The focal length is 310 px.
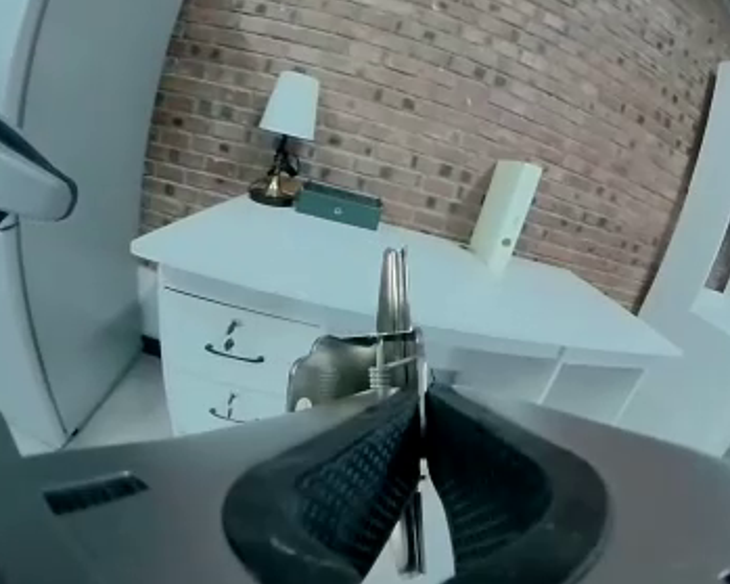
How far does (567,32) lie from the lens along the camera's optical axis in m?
0.729

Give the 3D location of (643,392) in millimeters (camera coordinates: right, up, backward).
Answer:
(1208, -519, -1098)

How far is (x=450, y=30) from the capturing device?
2.518 ft

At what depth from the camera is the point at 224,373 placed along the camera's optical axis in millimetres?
626

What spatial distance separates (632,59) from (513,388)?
1.317 metres

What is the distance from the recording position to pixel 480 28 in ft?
2.482

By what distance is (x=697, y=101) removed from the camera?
0.773 m

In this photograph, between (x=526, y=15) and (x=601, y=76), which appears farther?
(x=601, y=76)

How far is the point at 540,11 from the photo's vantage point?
2.316 feet

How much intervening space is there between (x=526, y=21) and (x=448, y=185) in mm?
654

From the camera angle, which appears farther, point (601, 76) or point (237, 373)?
point (601, 76)

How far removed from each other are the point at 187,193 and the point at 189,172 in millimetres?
74

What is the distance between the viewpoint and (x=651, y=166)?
3.055 ft

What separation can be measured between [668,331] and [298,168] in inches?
64.53

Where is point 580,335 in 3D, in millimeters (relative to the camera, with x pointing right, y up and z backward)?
(450, -111, -584)

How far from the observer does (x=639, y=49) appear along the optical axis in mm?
715

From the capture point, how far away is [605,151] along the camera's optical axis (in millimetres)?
919

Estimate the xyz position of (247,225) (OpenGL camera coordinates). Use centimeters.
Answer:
(-27.6, 14.8, -72.0)

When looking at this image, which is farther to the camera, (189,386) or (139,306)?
(139,306)

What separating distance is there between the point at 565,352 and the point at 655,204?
1.111 metres

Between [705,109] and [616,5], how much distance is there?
0.718 m
